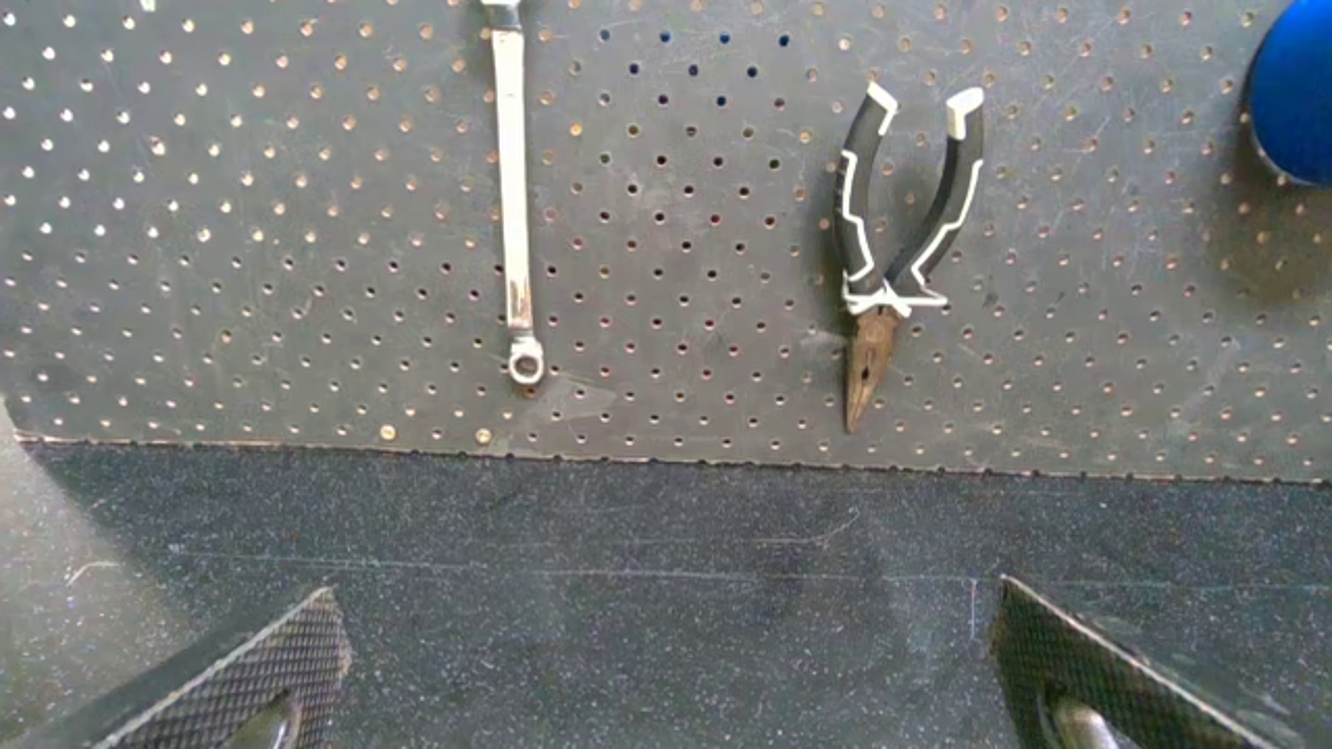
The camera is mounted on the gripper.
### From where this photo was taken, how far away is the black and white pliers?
Maybe 11.8 in.

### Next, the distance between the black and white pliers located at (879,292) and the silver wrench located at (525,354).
Roughly 6.8 in.

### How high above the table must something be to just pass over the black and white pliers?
Its top is 7.3 in up.

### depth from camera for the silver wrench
About 13.5 in.

